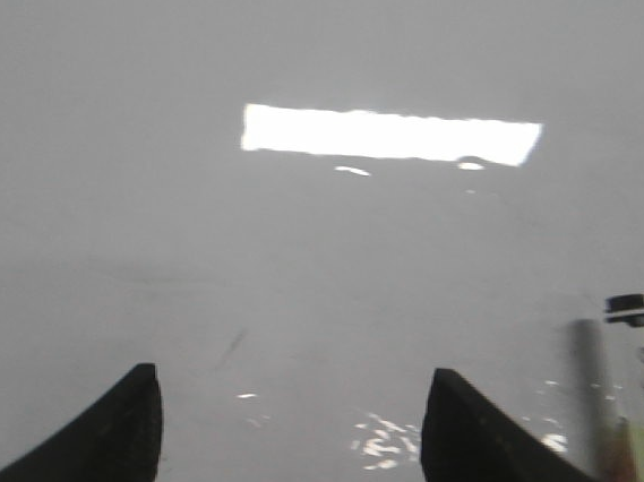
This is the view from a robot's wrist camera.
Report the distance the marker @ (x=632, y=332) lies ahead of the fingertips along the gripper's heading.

74 millimeters

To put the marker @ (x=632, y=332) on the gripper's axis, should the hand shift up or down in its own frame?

down

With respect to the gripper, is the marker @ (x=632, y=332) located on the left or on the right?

right

